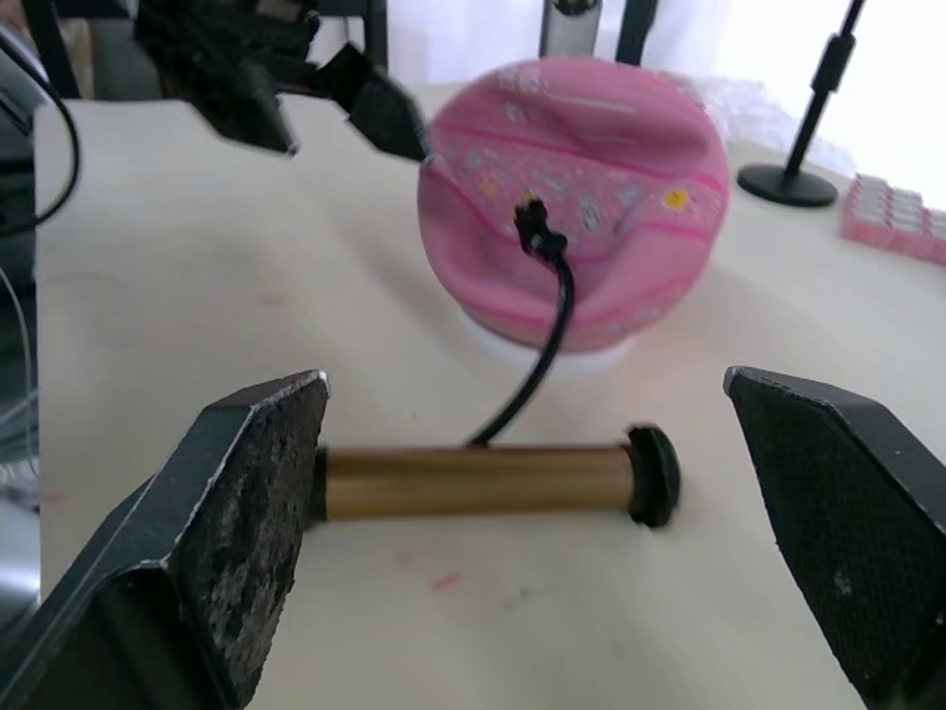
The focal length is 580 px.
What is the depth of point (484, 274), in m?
0.322
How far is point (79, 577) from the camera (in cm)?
5.5
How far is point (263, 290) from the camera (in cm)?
39.7
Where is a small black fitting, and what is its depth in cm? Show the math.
Location: (652, 451)
Edge pixels: (652, 426), (654, 527)
Span in the image = sqrt((654 - 652)**2 + (527 - 426)**2) = 101 px
Physical span ~ 4.4 cm
Depth = focal length * physical span / span in the image = 580 * 4.4 / 101 = 25.3 cm
